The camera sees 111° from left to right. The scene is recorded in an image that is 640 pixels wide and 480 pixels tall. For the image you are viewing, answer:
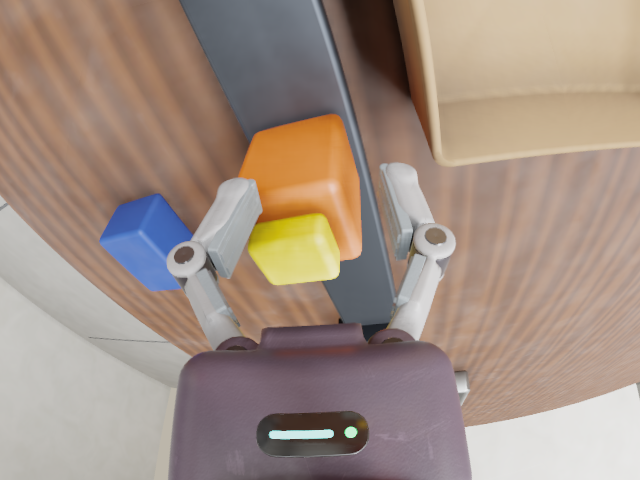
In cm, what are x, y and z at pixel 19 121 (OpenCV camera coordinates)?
(-22.5, -8.9, 16.2)

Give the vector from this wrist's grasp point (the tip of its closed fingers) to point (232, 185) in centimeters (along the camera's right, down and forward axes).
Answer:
(-2.7, -0.3, -0.8)

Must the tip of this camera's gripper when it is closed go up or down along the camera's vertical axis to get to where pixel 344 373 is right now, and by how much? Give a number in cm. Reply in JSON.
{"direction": "down", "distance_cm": 4.1}

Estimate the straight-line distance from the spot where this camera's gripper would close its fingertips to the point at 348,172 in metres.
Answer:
0.032

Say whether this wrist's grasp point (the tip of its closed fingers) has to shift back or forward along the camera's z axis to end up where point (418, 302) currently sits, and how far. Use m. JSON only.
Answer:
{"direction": "back", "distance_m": 0.039}

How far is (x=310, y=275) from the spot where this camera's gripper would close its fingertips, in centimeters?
3.4

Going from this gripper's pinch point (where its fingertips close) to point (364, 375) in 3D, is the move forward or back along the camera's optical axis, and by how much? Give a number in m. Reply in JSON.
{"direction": "back", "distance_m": 0.063}

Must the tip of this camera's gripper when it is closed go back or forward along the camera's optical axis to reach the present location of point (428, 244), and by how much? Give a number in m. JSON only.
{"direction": "back", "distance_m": 0.029}

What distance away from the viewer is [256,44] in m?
0.128

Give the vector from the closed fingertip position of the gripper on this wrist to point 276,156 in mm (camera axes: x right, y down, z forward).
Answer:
(-16, -20, 20)

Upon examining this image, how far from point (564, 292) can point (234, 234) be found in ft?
1.198

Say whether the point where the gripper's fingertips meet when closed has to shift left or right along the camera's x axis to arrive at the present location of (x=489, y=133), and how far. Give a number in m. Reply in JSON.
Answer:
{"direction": "right", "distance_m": 0.077}

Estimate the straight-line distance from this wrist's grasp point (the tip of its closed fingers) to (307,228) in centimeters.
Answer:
1.2

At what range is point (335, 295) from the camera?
289mm

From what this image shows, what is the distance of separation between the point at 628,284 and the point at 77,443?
491.4 centimetres

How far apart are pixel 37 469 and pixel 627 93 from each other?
4.753 metres

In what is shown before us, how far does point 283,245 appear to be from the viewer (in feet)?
0.394

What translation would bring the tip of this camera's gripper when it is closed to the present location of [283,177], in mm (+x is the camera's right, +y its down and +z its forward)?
(-11, -8, 9)

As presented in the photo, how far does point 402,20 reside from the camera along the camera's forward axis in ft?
0.349

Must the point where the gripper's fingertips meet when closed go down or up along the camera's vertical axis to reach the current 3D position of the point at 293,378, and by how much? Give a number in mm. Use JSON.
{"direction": "down", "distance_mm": 41}
